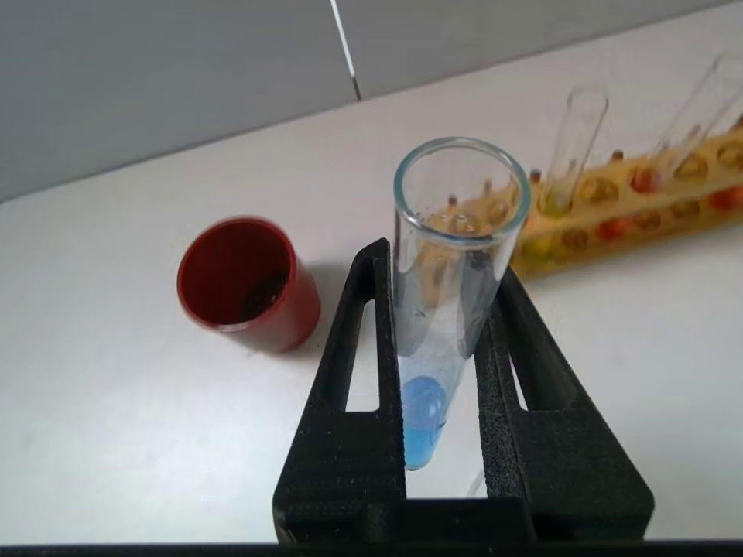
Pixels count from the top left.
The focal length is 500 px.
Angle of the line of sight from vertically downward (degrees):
25 deg
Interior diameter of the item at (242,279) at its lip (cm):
7.5 cm
